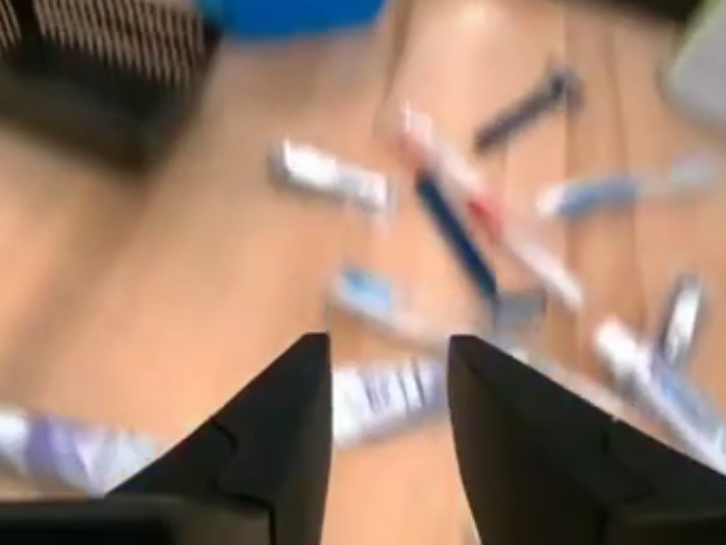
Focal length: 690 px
A puck slides from the white-capped toothpaste tube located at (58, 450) horizontally toward the left border of the image. Will it go over the image's central vertical line?

no

If the robot turned its wrist camera as little as possible so that the white-capped toothpaste tube just slipped out of view, would it turn left or right?

right

